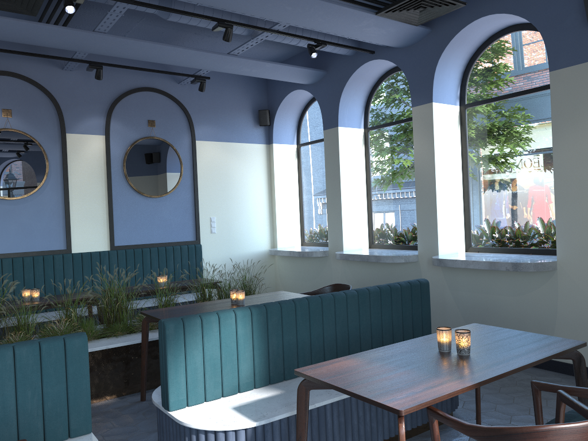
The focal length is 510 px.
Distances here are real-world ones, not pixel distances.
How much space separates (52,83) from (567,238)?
607 cm

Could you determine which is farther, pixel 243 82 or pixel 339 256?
pixel 243 82

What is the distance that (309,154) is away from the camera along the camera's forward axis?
8.22 meters

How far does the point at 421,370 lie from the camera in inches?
93.1

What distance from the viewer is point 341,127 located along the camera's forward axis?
6910 mm

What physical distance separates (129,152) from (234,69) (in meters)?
1.86

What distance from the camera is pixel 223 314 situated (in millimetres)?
3005

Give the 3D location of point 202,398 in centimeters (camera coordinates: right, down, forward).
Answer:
(-52, 102, 291)

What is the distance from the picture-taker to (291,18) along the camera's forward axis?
191 inches

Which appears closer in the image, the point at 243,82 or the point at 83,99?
the point at 83,99

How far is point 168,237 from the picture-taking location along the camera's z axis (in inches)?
286

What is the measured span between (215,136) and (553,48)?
4.75 m

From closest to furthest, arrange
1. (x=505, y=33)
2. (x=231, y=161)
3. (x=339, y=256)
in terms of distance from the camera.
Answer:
(x=505, y=33), (x=339, y=256), (x=231, y=161)

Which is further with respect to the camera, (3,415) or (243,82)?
(243,82)

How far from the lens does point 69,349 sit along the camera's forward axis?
250cm

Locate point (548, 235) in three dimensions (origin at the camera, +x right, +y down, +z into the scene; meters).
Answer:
(2.55, 0.15, 5.09)

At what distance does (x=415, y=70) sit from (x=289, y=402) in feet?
13.8

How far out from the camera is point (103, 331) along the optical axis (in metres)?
4.51

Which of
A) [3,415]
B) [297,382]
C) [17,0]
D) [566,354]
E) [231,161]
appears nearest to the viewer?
[3,415]

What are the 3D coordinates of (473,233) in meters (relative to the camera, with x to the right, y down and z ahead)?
(2.04, 0.15, 5.80)

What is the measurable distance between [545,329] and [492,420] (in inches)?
56.5

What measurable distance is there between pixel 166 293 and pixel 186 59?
2.76 meters

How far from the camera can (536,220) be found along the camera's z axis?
5.19m
